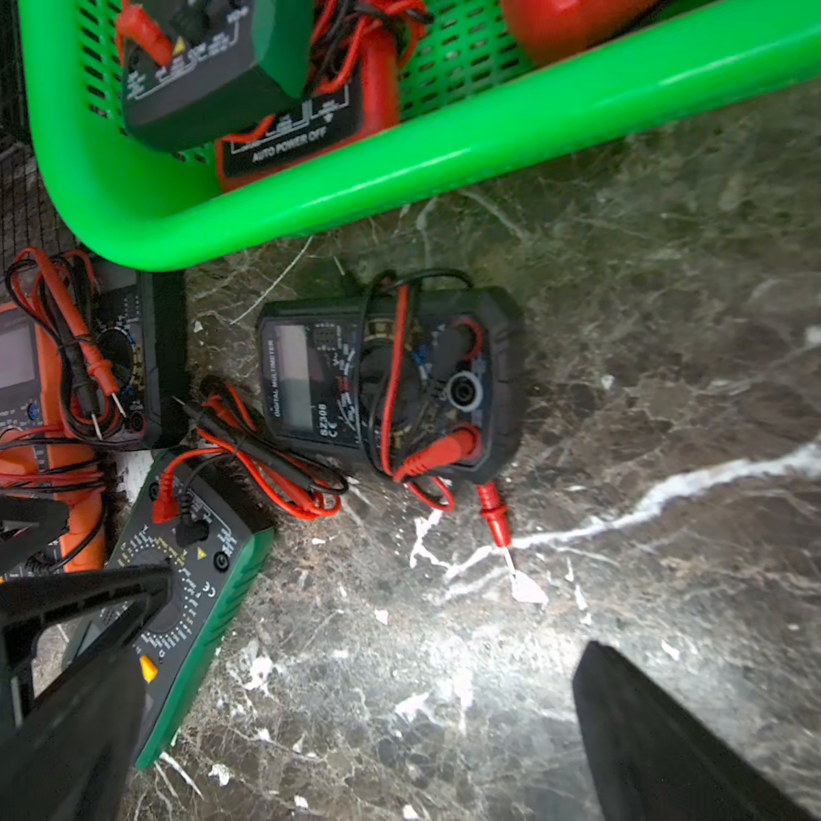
Input: Robot, how far are your fingertips from the black multimeter at (x=388, y=383), in centimetres? Leave out the unit.
Output: 9.5
